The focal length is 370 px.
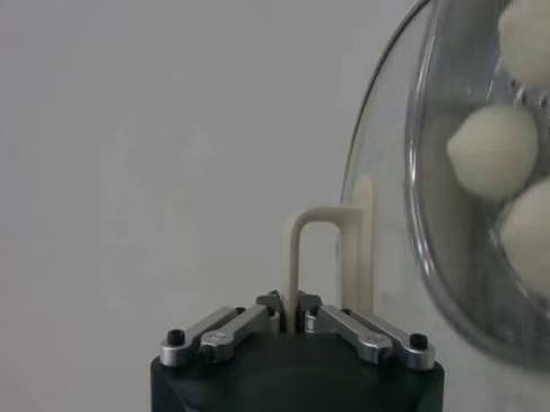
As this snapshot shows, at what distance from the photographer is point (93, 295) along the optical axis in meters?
0.501

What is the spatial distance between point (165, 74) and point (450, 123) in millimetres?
376

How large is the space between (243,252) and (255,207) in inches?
2.48

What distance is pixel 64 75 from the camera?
51.4 cm

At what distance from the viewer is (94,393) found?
49.5cm

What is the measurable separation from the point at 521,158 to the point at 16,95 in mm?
608

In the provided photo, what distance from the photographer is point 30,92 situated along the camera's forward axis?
0.513 m

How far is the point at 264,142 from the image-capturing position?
50.8cm

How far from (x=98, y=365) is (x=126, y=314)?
0.262 ft

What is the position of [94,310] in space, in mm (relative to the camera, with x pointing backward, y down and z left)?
(-500, 143, 247)

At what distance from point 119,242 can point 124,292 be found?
0.069 metres

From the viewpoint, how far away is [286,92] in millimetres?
510

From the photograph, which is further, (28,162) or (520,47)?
(28,162)

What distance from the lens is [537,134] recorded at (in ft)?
0.848

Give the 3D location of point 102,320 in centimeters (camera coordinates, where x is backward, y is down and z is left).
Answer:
(-49.9, 15.7, 23.6)

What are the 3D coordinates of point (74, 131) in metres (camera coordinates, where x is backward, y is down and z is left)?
(-0.510, -0.104, 0.280)

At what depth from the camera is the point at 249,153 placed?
1.664ft

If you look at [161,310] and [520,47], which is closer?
[520,47]

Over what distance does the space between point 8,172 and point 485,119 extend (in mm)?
580

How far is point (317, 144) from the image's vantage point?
508 millimetres
